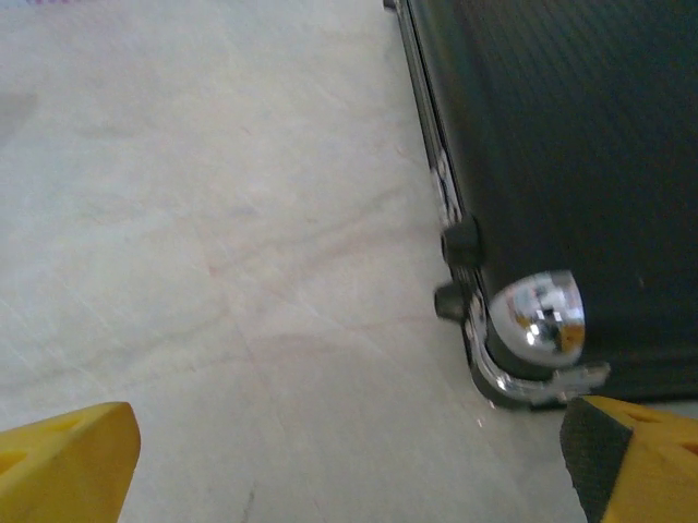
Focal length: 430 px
The spot at <279, 284>: more than 9 centimetres from the lens or not? Write 1 for yes and 0 for no.
1
The spot at <414, 131> is further than the spot at <430, 23> by how much (centimeters)? Round it.
6 centimetres
What is the distance between the camera and the black hard case at pixel <567, 143> (centimeters)? Round it.
11 centimetres
How much is the distance from the black hard case at pixel <567, 143> to the spot at <414, 131> (centimeters)? Round it.
12 centimetres
Depth reading at the spot at <46, 498> (centimeters)? Round it.
7 centimetres
Which of the spot at <464, 122> and the spot at <620, 503> is the camera farther from?
The spot at <464, 122>
